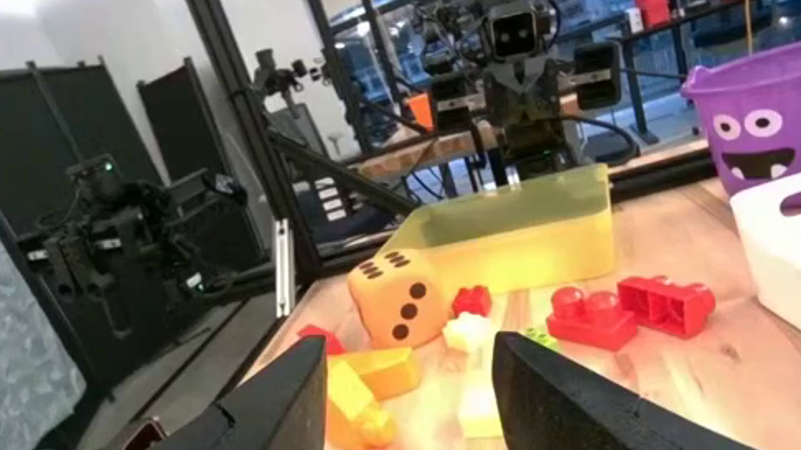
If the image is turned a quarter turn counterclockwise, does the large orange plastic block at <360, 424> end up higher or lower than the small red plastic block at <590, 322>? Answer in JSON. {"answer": "lower"}
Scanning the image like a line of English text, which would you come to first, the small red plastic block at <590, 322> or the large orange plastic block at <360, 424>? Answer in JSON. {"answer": "the large orange plastic block"}
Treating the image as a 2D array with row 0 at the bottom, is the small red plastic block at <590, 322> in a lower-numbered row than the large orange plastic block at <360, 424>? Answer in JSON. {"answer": "no"}
